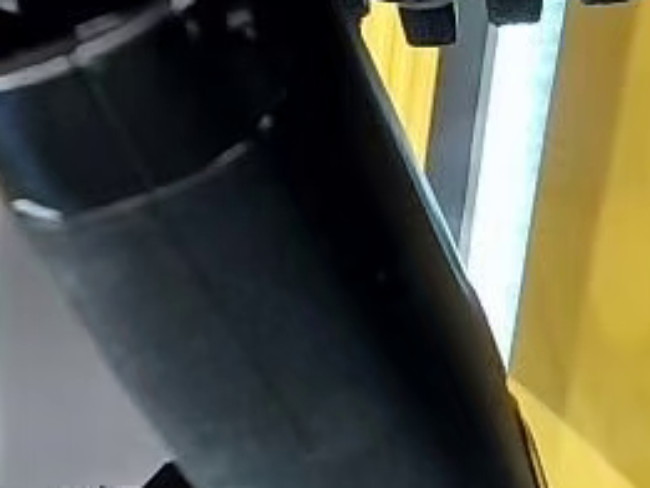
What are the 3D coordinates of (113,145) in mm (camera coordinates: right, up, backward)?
(-14, 7, -53)

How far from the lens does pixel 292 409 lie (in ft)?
0.210

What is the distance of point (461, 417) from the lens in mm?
70

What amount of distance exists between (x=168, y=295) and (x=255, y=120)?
1.5cm

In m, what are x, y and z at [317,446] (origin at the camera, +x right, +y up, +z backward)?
(0.000, -0.017, -0.067)

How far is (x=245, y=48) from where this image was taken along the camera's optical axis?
52 mm

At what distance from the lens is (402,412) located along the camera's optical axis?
0.066 m

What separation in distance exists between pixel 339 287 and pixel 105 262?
0.017 meters

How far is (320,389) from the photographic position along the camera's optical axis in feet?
0.207

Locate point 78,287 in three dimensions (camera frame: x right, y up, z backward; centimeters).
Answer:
(-1.8, -0.3, -6.0)

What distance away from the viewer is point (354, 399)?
6.4 centimetres

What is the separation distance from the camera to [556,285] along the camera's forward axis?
82.3 cm

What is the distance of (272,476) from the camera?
0.069 meters

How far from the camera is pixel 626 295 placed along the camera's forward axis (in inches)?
27.05
